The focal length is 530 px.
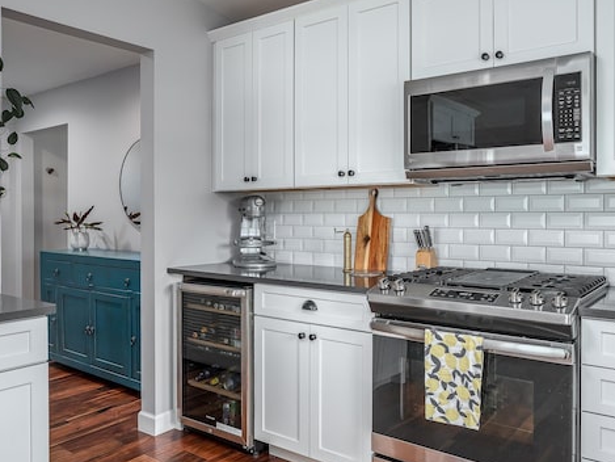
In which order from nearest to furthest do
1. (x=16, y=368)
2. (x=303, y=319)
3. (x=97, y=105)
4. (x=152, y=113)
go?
(x=16, y=368) → (x=303, y=319) → (x=152, y=113) → (x=97, y=105)

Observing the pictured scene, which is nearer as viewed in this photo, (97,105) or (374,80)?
(374,80)

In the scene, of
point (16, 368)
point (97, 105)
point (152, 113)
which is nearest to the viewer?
point (16, 368)

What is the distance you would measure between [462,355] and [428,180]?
0.84 metres

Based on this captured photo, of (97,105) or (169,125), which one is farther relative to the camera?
(97,105)

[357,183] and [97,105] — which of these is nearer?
[357,183]

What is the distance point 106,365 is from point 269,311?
1862mm

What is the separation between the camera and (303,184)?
116 inches

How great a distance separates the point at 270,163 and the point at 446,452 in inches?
69.7

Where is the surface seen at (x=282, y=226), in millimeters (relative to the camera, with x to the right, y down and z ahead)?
(-159, -30, 3430)

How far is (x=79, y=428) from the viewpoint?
3.18 meters

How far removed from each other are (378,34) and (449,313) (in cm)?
142

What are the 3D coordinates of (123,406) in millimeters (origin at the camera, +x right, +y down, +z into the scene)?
(-1206, 1151, 3568)

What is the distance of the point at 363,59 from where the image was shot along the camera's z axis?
8.69 ft

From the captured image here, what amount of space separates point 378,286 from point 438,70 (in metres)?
1.02

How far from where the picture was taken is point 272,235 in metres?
3.49

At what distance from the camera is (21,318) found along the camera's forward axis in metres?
1.85

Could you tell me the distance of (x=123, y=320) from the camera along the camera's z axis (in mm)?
3752

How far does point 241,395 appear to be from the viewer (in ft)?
9.09

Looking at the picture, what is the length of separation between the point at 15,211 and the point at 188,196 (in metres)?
3.37

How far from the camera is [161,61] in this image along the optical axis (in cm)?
309

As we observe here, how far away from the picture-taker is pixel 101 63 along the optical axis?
442cm

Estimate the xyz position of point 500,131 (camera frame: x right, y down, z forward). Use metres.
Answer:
(0.79, -0.40, 2.16)
